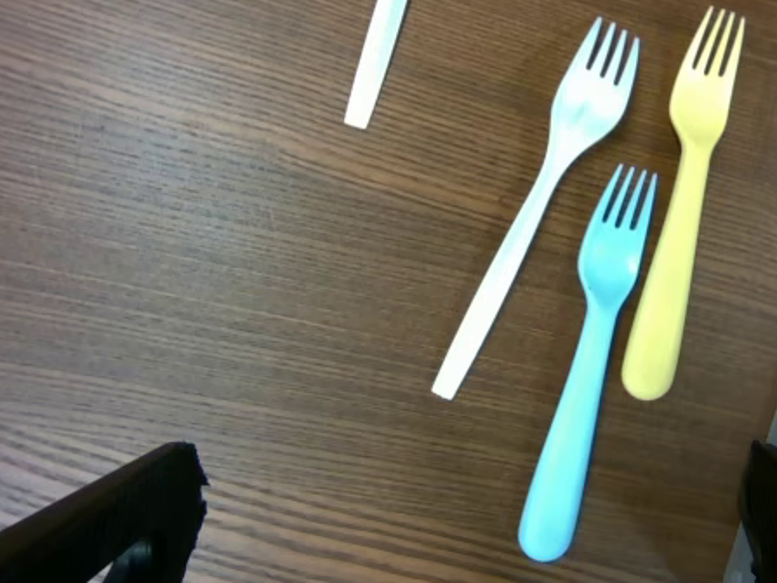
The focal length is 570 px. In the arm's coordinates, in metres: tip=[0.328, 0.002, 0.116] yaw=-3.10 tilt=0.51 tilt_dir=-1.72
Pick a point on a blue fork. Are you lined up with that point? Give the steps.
Blue fork: at (614, 242)
Where the gripper would land: (435, 369)
Error right in the picture ≈ 0.071 m
Error up in the picture ≈ 0.051 m
Picture right, in the arm's axes = (cos(yaw), sin(yaw)) = (cos(-3.10), sin(-3.10)) = (-0.999, -0.042)
Picture up, in the arm's axes = (-sin(yaw), cos(yaw)) = (0.042, -0.999)
Move = error right * picture right + error up * picture up = 0.071 * (-0.999, -0.042) + 0.051 * (0.042, -0.999) = (-0.069, -0.054) m
Goal = tip + move = (0.328, 0.002) + (-0.069, -0.054) = (0.259, -0.052) m
Distance to move = sqrt((-0.069)^2 + (-0.054)^2) = 0.088 m
Lined up (within 0.02 m)? 0.088 >= 0.02, so no
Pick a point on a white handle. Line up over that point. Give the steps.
White handle: at (501, 272)
Where the gripper would land: (435, 369)
Error right in the picture ≈ 0.026 m
Error up in the picture ≈ 0.039 m
Picture right, in the arm's axes = (cos(yaw), sin(yaw)) = (cos(-3.10), sin(-3.10)) = (-0.999, -0.042)
Picture up, in the arm's axes = (-sin(yaw), cos(yaw)) = (0.042, -0.999)
Move = error right * picture right + error up * picture up = 0.026 * (-0.999, -0.042) + 0.039 * (0.042, -0.999) = (-0.024, -0.040) m
Goal = tip + move = (0.328, 0.002) + (-0.024, -0.040) = (0.304, -0.038) m
Distance to move = sqrt((-0.024)^2 + (-0.040)^2) = 0.047 m
Lined up before moving (within 0.02 m)? 0.047 >= 0.02, so no
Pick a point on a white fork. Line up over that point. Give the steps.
White fork: at (595, 89)
Where the gripper would land: (435, 369)
Error right in the picture ≈ 0.060 m
Error up in the picture ≈ 0.110 m
Picture right, in the arm's axes = (cos(yaw), sin(yaw)) = (cos(-3.10), sin(-3.10)) = (-0.999, -0.042)
Picture up, in the arm's axes = (-sin(yaw), cos(yaw)) = (0.042, -0.999)
Move = error right * picture right + error up * picture up = 0.060 * (-0.999, -0.042) + 0.110 * (0.042, -0.999) = (-0.055, -0.112) m
Goal = tip + move = (0.328, 0.002) + (-0.055, -0.112) = (0.273, -0.110) m
Distance to move = sqrt((-0.055)^2 + (-0.112)^2) = 0.125 m
Lined up before moving (within 0.02 m)? 0.125 >= 0.02, so no
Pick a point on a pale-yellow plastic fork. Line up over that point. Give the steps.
Pale-yellow plastic fork: at (706, 77)
Where the gripper would land: (435, 369)
Error right in the picture ≈ 0.110 m
Error up in the picture ≈ 0.121 m
Picture right, in the arm's axes = (cos(yaw), sin(yaw)) = (cos(-3.10), sin(-3.10)) = (-0.999, -0.042)
Picture up, in the arm's axes = (-sin(yaw), cos(yaw)) = (0.042, -0.999)
Move = error right * picture right + error up * picture up = 0.110 * (-0.999, -0.042) + 0.121 * (0.042, -0.999) = (-0.105, -0.125) m
Goal = tip + move = (0.328, 0.002) + (-0.105, -0.125) = (0.223, -0.123) m
Distance to move = sqrt((-0.105)^2 + (-0.125)^2) = 0.163 m
Lined up before moving (within 0.02 m)? 0.163 >= 0.02, so no
